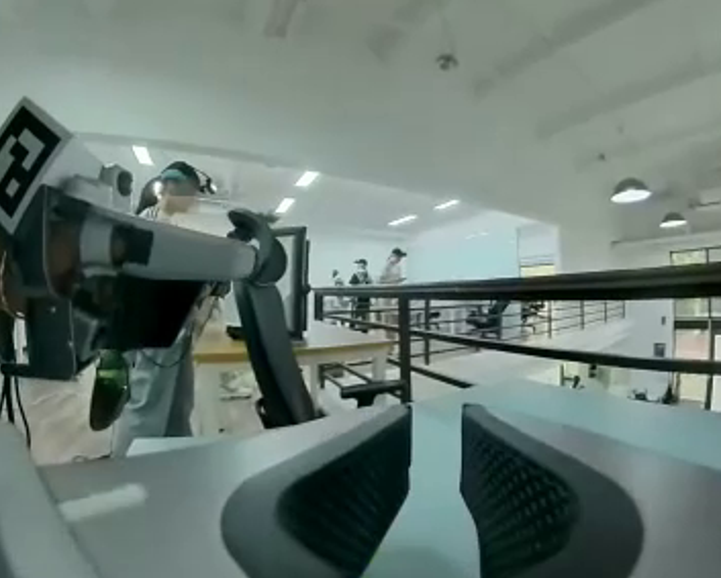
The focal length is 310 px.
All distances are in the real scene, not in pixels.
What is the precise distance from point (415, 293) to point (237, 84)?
2.595 metres

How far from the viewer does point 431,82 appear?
3.228 metres

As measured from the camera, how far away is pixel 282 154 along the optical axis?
279.0 centimetres

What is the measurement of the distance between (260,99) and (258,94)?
0.146 feet

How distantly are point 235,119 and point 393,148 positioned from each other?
5.341 ft

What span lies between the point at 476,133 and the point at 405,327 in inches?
130.76

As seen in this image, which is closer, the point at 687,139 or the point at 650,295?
the point at 650,295

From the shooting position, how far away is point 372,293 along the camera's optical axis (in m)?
1.831

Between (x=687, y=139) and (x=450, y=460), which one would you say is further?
(x=687, y=139)

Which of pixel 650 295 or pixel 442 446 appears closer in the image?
pixel 442 446

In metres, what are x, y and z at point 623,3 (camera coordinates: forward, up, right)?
(1.477, 2.705, 2.284)

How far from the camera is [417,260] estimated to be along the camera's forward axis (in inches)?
242.20

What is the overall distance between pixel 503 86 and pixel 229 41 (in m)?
3.204

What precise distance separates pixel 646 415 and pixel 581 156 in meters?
5.691

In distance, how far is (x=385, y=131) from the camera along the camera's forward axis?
3.143 m

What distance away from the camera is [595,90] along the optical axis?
2790 mm

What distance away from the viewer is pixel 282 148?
9.116 ft

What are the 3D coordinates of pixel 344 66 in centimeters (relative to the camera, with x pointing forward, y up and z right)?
(284.1, 231.1, -27.8)

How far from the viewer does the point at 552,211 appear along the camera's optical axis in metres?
4.395

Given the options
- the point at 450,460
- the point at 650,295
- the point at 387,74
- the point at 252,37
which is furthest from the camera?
the point at 387,74

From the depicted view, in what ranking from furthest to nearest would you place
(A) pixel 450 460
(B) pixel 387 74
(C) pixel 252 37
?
(B) pixel 387 74 > (C) pixel 252 37 > (A) pixel 450 460

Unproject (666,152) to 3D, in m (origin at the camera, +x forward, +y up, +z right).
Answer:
(3.169, 2.224, 4.899)

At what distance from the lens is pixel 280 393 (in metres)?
0.579
